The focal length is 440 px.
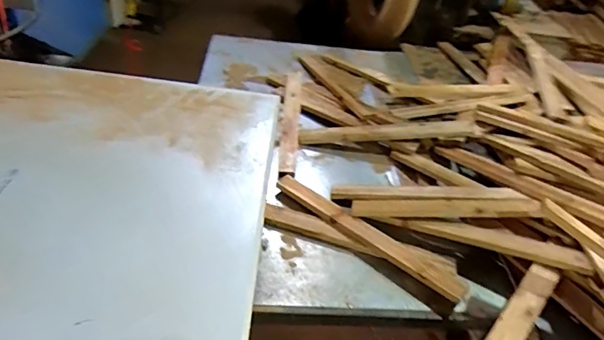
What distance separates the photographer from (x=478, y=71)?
1.805 metres

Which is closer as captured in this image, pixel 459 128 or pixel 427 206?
pixel 427 206

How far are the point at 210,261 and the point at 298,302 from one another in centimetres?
31.5

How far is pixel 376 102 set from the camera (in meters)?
1.564

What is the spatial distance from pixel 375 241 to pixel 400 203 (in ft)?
0.403

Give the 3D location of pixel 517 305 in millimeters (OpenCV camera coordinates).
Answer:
(399, 251, 816)

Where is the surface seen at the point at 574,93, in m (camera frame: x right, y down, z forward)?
(0.952, -0.268, 1.542)

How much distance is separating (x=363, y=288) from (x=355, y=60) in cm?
108.3

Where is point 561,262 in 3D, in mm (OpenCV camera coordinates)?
(522, 186, 887)

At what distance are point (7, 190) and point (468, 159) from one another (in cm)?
107.2

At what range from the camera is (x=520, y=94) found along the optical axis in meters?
1.511

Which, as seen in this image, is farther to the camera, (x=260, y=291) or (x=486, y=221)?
(x=486, y=221)

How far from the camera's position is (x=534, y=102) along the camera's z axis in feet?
4.931

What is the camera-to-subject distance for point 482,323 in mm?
886

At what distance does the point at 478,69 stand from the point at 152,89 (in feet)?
4.547

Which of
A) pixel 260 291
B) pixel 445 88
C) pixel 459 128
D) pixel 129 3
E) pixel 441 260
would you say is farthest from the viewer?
pixel 129 3

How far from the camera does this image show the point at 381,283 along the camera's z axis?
36.46 inches

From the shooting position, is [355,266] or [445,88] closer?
[355,266]

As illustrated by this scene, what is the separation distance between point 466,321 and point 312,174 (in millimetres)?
514

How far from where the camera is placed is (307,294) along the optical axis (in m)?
0.893

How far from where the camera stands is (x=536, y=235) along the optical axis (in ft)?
3.214

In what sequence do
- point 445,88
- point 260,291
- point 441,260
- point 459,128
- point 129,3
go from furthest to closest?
point 129,3 > point 445,88 > point 459,128 > point 441,260 > point 260,291

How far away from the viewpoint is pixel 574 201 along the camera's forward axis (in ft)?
3.132
